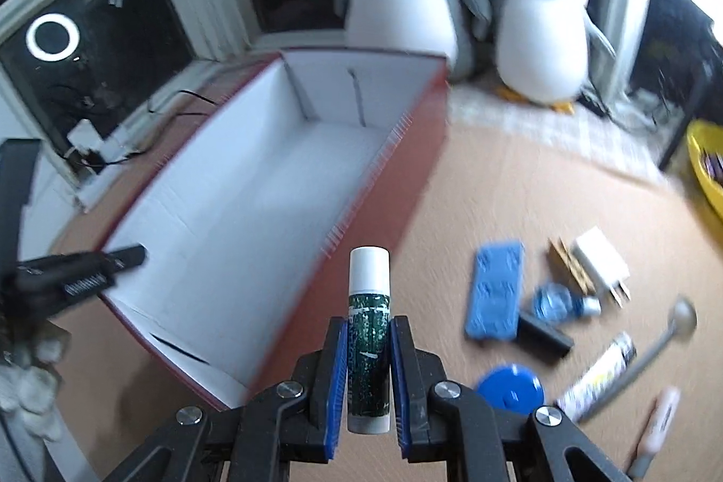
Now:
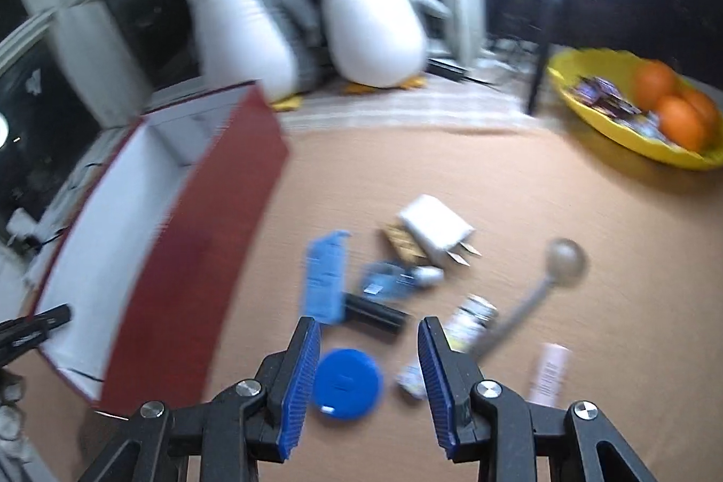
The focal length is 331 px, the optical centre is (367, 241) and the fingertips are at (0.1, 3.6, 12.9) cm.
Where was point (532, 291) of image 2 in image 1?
[659, 339]
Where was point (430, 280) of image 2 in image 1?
[592, 312]
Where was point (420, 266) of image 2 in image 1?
[587, 297]
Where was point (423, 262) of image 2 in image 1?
[590, 294]
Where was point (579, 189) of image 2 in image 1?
[694, 255]
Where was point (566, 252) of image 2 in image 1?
[683, 310]
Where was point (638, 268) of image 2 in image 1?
out of view
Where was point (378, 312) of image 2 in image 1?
[551, 334]
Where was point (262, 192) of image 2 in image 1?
[423, 176]
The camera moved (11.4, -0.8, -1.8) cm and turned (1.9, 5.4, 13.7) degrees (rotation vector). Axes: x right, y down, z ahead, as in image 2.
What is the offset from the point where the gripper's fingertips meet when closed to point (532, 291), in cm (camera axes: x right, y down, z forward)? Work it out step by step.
In image 1: (659, 339)
Lens distortion: too large to triangulate
Estimated depth ~ 22.4 cm
Right of the camera ~ 12.4 cm
Down from the camera ~ 3.7 cm
Offset = (right, down, depth) - fingertips = (12.4, 3.7, 22.4) - (0.1, 3.6, 12.9) = (12.3, 0.1, 9.5) cm
Is that point where the fingertips would close? no
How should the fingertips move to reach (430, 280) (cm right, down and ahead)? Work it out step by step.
In image 1: (592, 312)
Lens distortion: too large to triangulate
Estimated depth ~ 23.7 cm
Right of the camera = (x - centre x) * depth / focal length = (430 - 367) * 23.7 / 331 = 4.5 cm
Down from the camera = (y - centre y) * depth / focal length = (280 - 241) * 23.7 / 331 = 2.8 cm
Offset = (right, down, depth) - fingertips = (4.5, 2.8, 23.7) - (0.1, 3.6, 12.9) = (4.4, -0.8, 10.8) cm
Is that point where the fingertips would close? no
